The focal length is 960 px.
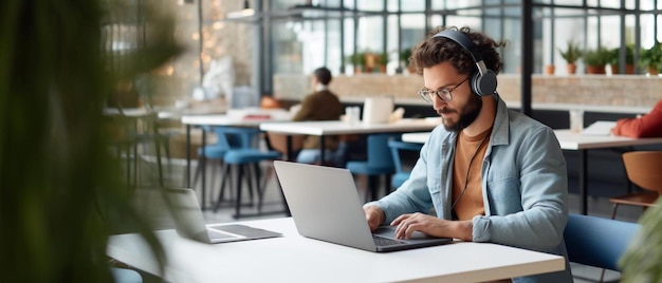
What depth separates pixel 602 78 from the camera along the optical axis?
9812 millimetres

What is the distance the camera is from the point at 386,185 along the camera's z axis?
8.07m

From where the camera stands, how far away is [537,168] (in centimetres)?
260

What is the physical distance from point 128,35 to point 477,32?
2637 millimetres

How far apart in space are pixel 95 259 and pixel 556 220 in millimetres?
2229

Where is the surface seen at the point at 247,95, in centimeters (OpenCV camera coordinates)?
(-136, -76, 1576)

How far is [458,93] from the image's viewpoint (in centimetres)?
283

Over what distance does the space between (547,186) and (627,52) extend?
8405 mm

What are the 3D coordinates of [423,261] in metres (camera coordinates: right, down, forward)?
(0.21, 0.27, 2.19)

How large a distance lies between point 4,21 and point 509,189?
2.38m

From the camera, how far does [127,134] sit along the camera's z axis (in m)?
0.36

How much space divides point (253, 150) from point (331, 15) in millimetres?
7490

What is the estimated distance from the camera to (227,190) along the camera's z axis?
1066 centimetres

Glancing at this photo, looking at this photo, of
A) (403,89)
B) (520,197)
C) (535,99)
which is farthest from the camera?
(403,89)

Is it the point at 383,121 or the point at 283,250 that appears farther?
the point at 383,121

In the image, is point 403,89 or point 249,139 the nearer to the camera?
point 249,139

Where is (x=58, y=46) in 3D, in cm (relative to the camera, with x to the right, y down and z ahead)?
(-10, -4, 37)

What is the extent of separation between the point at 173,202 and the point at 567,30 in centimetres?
1502

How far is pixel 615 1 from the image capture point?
13.6m

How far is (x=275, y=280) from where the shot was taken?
1.98m

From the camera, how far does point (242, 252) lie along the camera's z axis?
7.30 ft

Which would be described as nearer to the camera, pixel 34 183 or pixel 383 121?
pixel 34 183

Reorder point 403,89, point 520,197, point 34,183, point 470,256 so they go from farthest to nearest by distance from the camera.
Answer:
point 403,89, point 520,197, point 470,256, point 34,183
